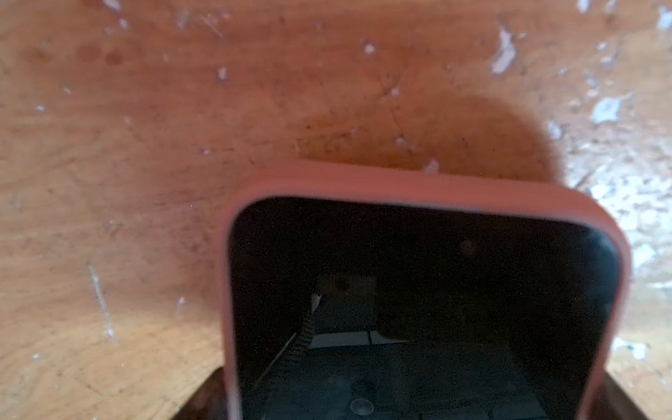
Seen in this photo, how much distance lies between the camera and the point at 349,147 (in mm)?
89

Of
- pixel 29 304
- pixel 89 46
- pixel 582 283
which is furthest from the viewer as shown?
pixel 29 304

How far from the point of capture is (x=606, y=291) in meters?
0.069

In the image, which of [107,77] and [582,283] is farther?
[107,77]

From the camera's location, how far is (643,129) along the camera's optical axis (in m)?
0.077

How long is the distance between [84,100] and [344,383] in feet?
0.256

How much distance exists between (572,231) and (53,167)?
11.1 centimetres

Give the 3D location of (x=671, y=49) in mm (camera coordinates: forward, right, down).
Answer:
(69, 65, -29)

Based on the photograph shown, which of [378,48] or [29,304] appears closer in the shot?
[378,48]

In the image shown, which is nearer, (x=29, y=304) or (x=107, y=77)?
(x=107, y=77)

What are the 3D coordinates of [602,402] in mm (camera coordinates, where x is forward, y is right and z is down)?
(80, 53, 35)

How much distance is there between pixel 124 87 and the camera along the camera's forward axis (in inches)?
3.65

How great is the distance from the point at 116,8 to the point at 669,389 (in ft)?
0.511

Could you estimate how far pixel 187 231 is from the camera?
10.7 centimetres

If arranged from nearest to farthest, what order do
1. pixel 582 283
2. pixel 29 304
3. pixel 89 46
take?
pixel 582 283
pixel 89 46
pixel 29 304

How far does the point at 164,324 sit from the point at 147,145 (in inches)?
1.88

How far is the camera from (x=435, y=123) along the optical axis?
0.274ft

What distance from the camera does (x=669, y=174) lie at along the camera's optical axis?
80mm

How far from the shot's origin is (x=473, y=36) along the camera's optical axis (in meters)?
0.075

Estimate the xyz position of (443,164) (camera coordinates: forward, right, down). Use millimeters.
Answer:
(88, 24, -9)

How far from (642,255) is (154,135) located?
11.3 centimetres

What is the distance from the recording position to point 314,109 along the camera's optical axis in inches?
3.41

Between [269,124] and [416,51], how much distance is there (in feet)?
0.111
